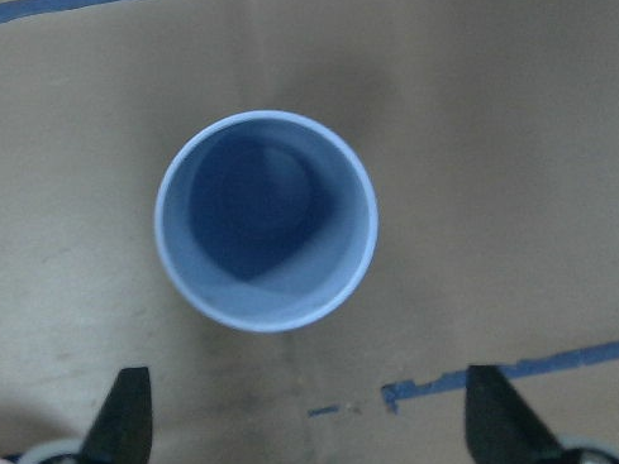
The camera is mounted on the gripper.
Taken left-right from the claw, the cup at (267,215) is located 1.2 cm left.
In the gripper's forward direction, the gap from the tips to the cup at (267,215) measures 15.0 cm.
